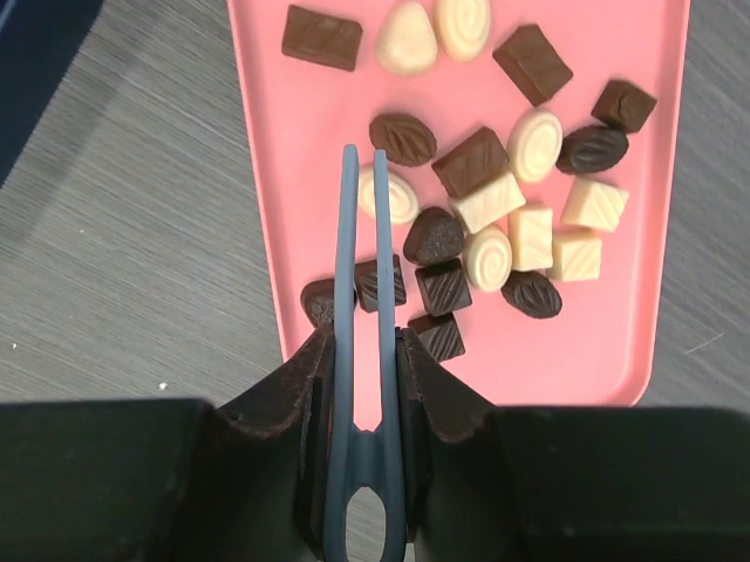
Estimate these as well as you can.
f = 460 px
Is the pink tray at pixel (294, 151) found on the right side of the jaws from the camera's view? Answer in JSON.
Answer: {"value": false}
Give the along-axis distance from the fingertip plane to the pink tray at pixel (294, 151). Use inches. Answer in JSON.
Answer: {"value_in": 4.6}
